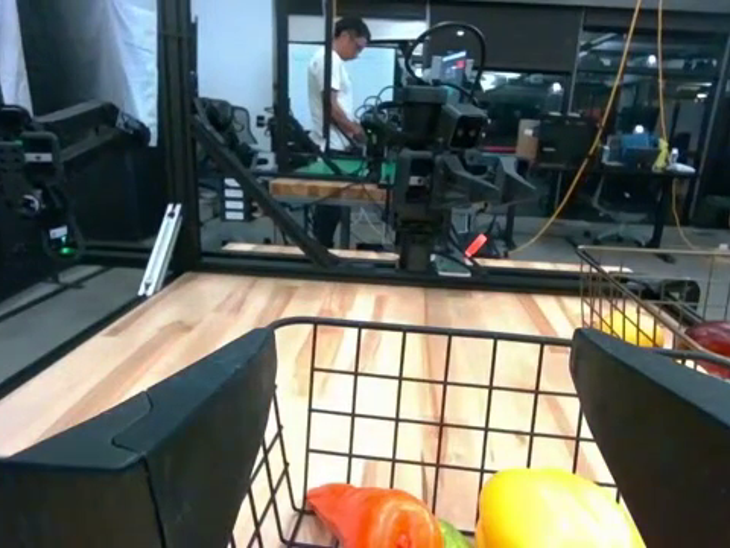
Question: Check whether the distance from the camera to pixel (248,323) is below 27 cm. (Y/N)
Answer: N

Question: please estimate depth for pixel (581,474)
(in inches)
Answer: 14.4 in, roughly.

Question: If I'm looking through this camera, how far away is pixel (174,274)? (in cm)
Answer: Depth: 77.1 cm.

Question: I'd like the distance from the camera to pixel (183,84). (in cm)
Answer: Depth: 71.6 cm.

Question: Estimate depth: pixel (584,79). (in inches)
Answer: Estimated at 165.9 in.

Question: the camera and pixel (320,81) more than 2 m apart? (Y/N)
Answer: Y

